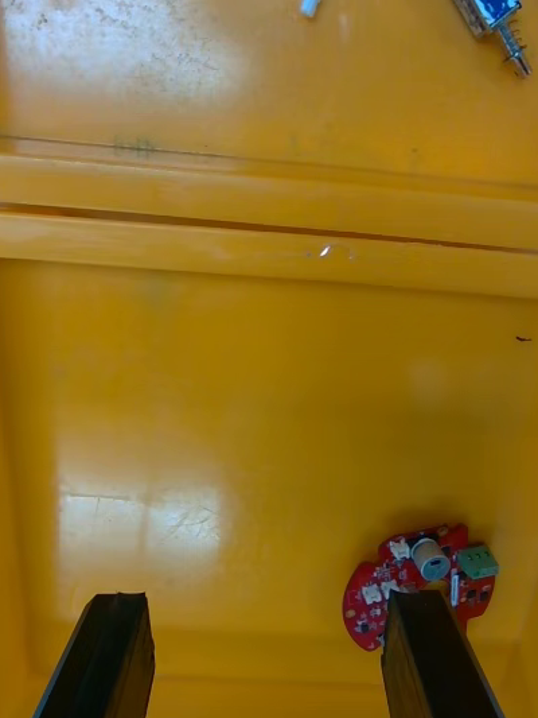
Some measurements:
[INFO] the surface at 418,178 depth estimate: 228 mm
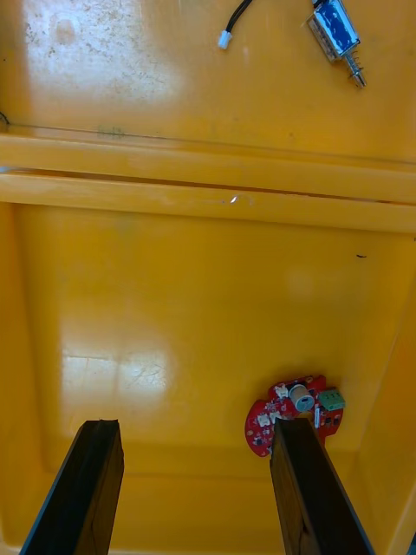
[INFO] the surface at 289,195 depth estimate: 174 mm
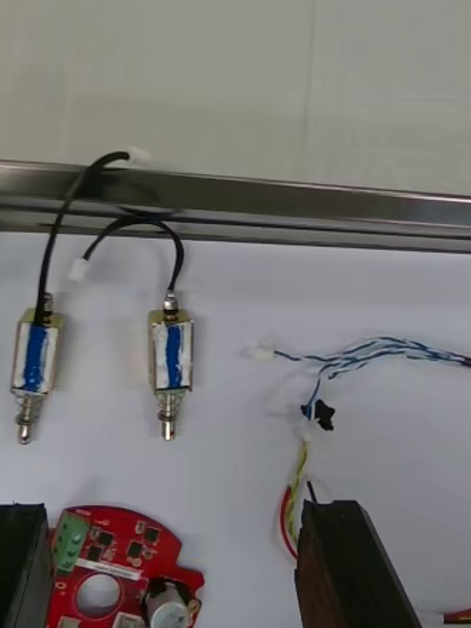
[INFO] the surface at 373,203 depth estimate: 207 mm
